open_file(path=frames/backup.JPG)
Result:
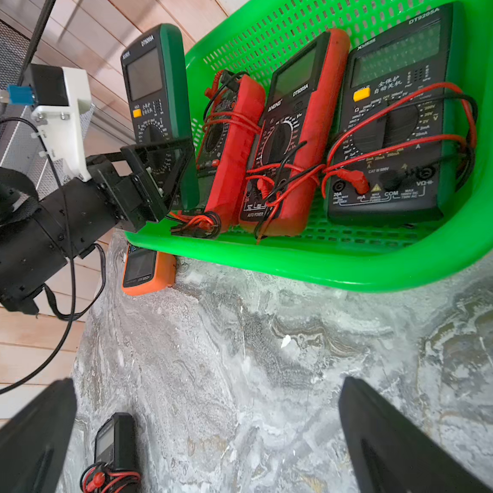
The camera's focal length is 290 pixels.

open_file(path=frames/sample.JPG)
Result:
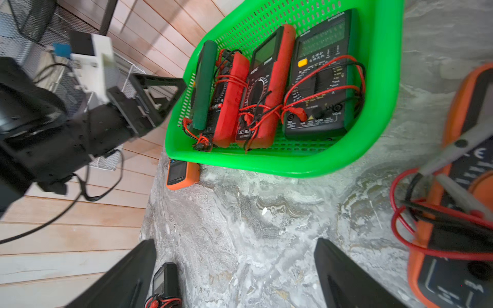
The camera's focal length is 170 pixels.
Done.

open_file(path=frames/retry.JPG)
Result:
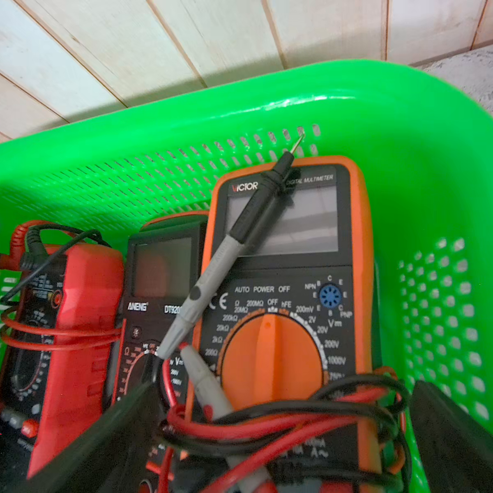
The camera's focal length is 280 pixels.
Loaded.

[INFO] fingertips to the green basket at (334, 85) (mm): 114
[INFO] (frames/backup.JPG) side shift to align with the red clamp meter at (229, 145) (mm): right 18
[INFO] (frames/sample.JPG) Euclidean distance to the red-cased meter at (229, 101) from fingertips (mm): 259
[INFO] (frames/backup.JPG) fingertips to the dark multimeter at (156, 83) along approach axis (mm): 212
